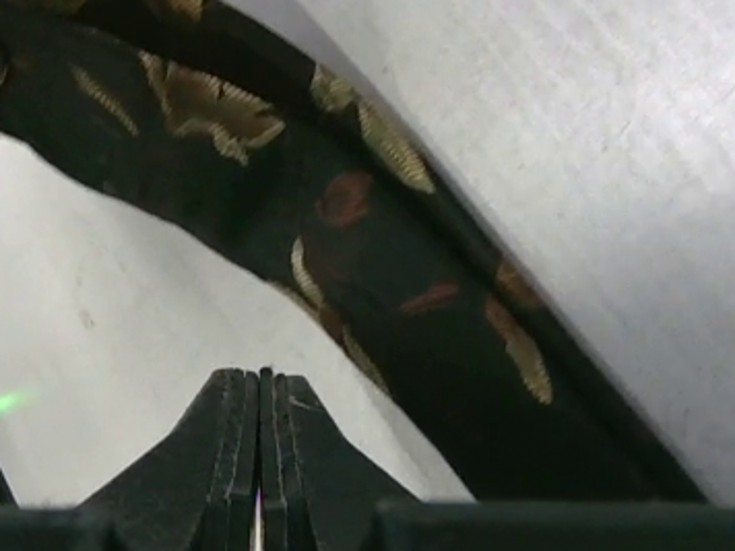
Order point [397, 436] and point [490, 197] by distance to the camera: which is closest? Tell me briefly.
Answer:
Point [490, 197] is the nearer one.
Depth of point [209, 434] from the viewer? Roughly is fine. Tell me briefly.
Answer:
It's roughly 100 millimetres from the lens.
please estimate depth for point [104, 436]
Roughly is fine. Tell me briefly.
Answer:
It's roughly 275 millimetres from the lens.
